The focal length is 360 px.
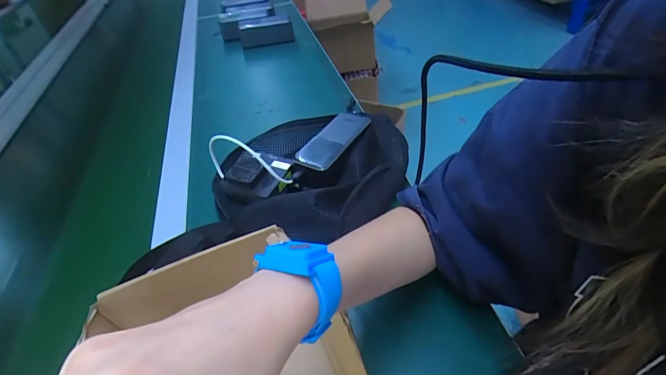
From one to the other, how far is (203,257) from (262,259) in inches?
6.06

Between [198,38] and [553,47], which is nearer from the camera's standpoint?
[198,38]

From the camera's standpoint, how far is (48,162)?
4.788ft

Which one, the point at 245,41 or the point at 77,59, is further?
the point at 77,59

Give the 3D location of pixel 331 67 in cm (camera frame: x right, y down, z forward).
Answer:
(-0.2, -24.0, 71.7)

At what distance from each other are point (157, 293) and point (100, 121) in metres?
1.45

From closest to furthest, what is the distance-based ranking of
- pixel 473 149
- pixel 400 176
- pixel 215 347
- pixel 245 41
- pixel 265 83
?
1. pixel 215 347
2. pixel 473 149
3. pixel 400 176
4. pixel 265 83
5. pixel 245 41

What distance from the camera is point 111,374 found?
0.380 ft

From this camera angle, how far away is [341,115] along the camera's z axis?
1.698ft

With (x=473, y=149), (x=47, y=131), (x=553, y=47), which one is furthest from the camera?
(x=553, y=47)

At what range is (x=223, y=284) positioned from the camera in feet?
1.14

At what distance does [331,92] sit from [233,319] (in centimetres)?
56.5

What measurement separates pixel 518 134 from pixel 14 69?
1.66 meters

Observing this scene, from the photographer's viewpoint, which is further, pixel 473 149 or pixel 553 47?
pixel 553 47

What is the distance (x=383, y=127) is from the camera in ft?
1.84

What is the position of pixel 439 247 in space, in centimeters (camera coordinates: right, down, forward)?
(9.3, 5.3, 31.0)

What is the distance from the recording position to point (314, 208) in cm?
40.4

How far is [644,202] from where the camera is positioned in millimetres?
154

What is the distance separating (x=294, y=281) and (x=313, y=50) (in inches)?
26.67

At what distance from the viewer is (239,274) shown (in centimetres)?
34.7

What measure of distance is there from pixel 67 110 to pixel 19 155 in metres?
0.25

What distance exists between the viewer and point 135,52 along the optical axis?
4.055 feet

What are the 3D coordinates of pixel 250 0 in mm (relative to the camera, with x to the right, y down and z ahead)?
(-238, -544, 1042)
